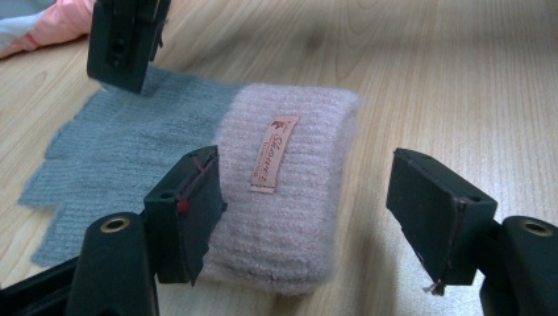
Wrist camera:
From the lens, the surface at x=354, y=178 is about 13 cm away.
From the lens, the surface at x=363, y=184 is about 13 cm away.
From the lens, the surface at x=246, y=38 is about 20 cm away.
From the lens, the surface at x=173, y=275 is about 7 cm away.
